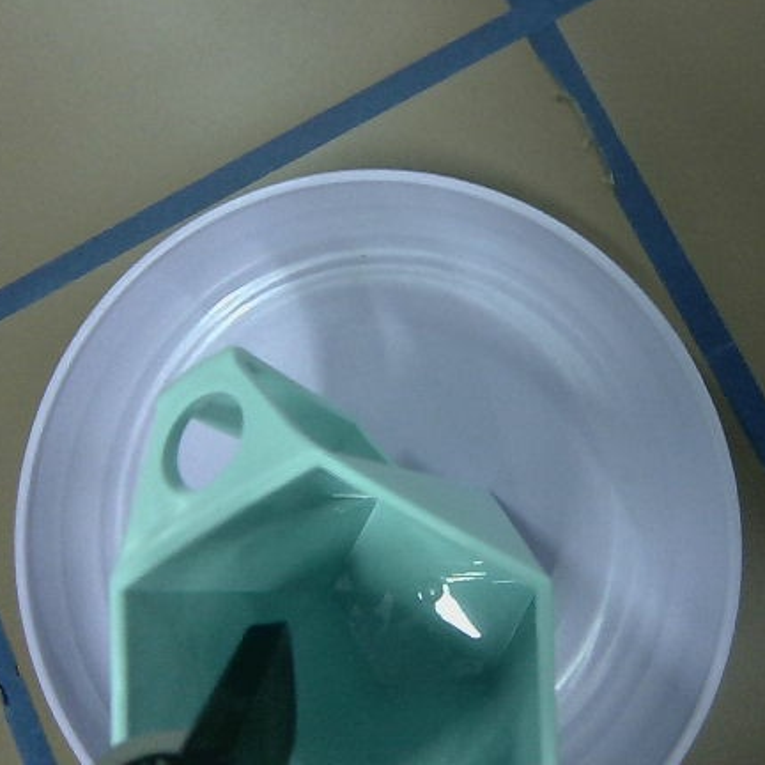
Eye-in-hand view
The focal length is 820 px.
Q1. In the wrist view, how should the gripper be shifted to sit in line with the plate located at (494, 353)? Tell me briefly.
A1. Roughly 7 mm to the left and 45 mm up.

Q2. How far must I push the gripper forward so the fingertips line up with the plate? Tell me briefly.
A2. The plate: 83 mm.

